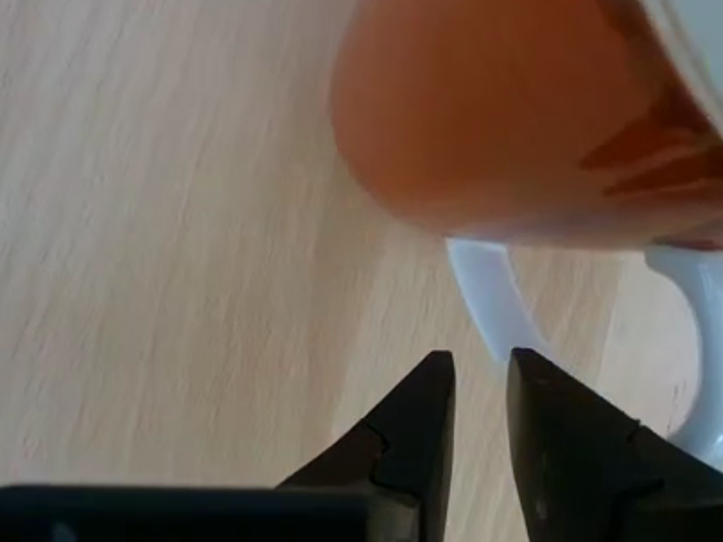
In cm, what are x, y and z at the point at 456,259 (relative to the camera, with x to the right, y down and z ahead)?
(3.0, -0.4, 17.7)

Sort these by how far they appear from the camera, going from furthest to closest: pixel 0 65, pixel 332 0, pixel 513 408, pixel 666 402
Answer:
pixel 666 402 → pixel 332 0 → pixel 0 65 → pixel 513 408

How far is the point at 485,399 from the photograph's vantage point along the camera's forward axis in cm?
17.9

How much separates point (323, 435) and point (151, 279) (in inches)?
2.43

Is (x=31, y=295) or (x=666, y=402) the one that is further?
(x=666, y=402)

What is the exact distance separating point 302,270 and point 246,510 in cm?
13.0

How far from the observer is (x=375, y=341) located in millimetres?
169

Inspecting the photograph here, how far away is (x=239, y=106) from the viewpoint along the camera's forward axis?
161 mm

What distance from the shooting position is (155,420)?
152 mm

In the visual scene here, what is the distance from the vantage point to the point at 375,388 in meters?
0.17

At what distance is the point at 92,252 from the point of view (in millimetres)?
149

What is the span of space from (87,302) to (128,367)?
0.061 feet

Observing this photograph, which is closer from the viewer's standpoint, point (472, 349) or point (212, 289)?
point (212, 289)

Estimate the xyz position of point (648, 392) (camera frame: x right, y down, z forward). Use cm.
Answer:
(13.2, 5.6, 25.3)

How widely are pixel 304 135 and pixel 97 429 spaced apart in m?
0.09

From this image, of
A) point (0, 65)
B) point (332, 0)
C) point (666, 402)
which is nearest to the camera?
point (0, 65)

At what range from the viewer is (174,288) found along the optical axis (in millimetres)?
154

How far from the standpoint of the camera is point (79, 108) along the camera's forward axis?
149 mm

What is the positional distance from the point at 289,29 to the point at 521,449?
0.13 meters

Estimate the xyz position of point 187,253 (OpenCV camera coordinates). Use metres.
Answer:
(-0.044, -0.004, 0.155)

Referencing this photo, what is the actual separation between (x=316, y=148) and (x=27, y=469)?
10.6cm

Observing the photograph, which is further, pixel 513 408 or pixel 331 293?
pixel 331 293

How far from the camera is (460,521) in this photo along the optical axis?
0.573 ft
